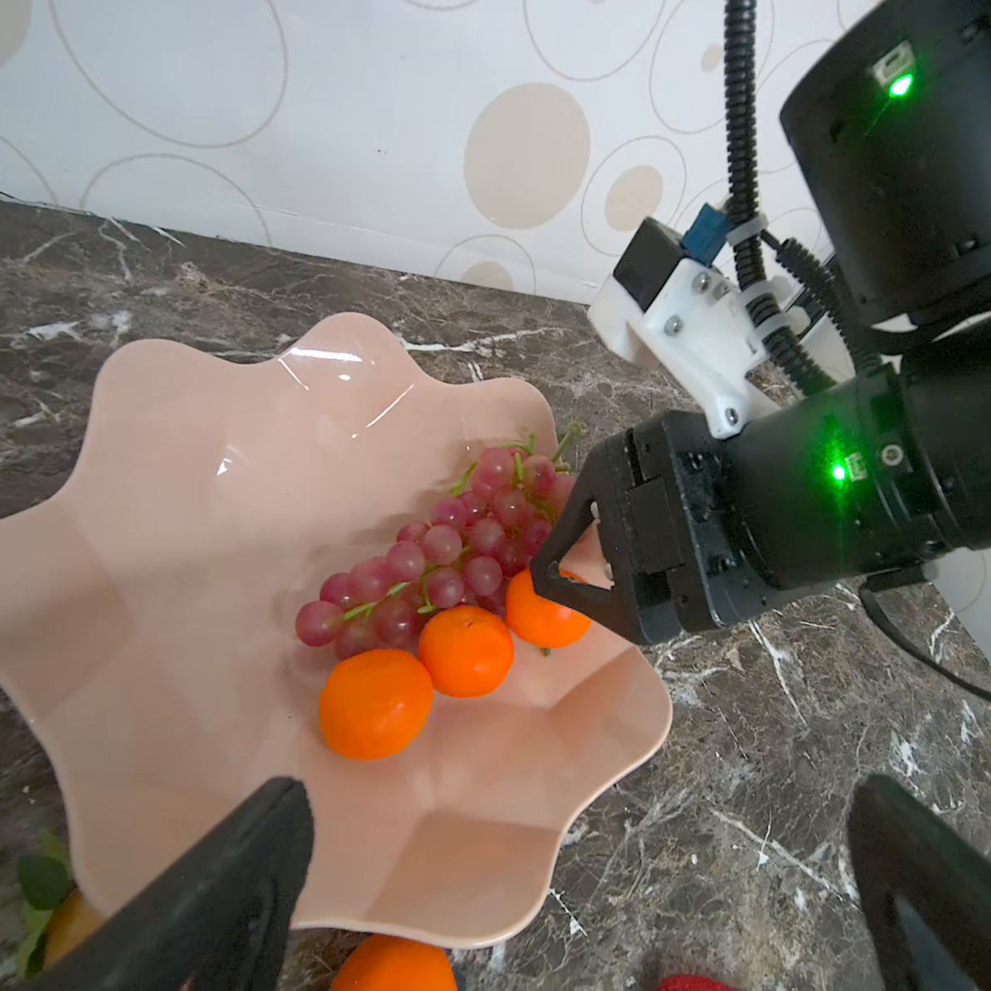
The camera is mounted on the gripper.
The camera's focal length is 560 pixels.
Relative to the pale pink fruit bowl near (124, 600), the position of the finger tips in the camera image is lower.
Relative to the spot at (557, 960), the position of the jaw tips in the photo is higher.
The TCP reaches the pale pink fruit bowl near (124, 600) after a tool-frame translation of 159 millimeters to the left, 32 millimeters down and 101 millimeters forward.
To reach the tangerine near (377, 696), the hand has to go left.
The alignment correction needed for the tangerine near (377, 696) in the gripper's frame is 75 millimeters to the left and 75 millimeters down.
